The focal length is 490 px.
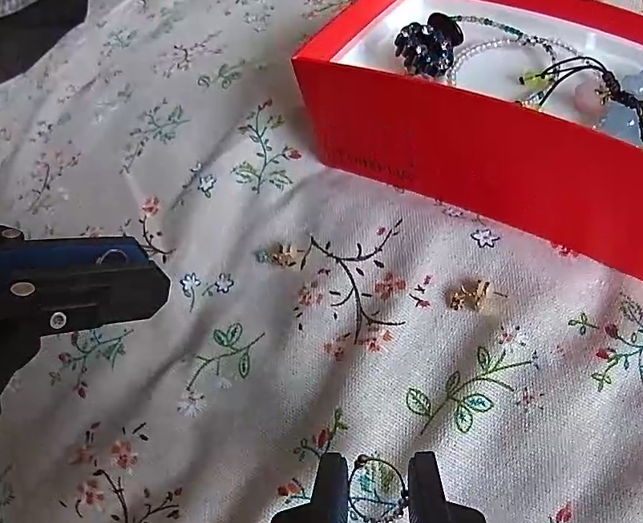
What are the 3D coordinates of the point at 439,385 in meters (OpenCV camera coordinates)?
(0.037, 0.039, 0.148)

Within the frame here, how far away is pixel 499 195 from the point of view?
0.168 metres

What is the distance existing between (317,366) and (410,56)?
120 mm

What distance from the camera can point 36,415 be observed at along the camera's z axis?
175 mm

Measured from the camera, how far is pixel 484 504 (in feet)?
0.411

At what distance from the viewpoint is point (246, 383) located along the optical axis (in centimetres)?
16.6

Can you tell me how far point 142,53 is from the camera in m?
0.334

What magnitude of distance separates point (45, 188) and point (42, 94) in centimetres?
18.8

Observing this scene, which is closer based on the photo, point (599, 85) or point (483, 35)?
point (599, 85)

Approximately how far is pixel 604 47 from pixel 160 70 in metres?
0.258

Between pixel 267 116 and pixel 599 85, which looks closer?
pixel 599 85

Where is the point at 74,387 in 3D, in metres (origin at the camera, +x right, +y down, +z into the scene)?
(-0.102, 0.047, 0.179)

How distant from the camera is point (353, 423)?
14.8cm

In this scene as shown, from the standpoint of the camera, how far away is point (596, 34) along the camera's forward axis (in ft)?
0.564

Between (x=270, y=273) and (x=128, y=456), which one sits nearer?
(x=128, y=456)

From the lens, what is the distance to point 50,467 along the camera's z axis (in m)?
0.160

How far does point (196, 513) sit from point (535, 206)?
0.506ft
